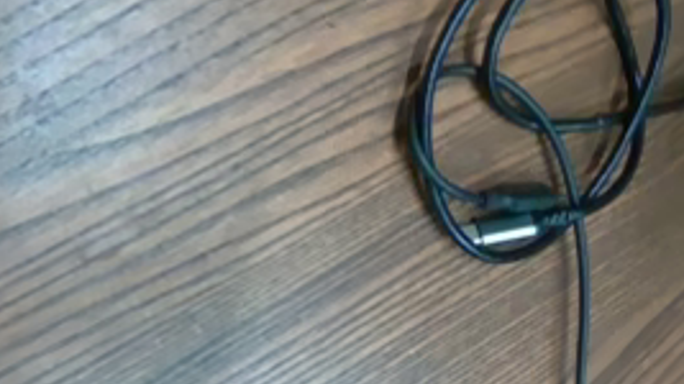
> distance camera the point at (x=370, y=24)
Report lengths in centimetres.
about 28.1 centimetres
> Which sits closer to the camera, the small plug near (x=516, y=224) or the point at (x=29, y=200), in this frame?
the point at (x=29, y=200)
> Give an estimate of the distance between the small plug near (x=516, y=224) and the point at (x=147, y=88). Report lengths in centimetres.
about 13.9 centimetres
